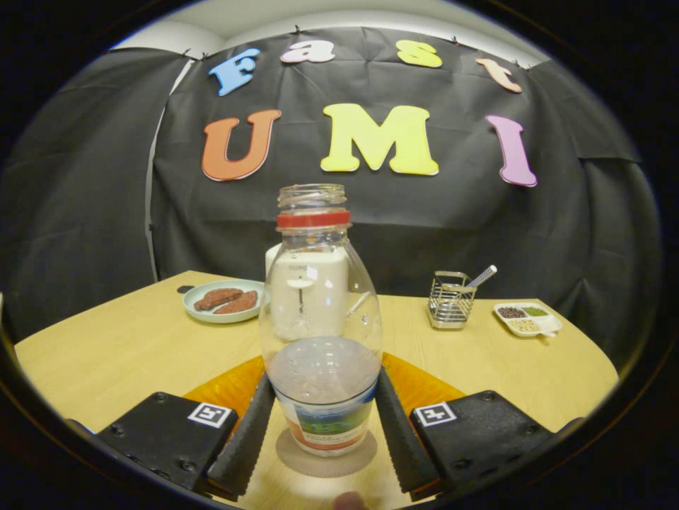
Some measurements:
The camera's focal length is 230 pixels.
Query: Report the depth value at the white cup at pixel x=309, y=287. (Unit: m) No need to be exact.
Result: The photo places the white cup at pixel x=309, y=287 at a depth of 0.09 metres.
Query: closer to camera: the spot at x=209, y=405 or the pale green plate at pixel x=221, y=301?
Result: Between the spot at x=209, y=405 and the pale green plate at pixel x=221, y=301, the one that comes first in depth is the spot at x=209, y=405.
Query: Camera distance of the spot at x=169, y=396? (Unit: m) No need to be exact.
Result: The camera depth at the spot at x=169, y=396 is 0.06 metres.
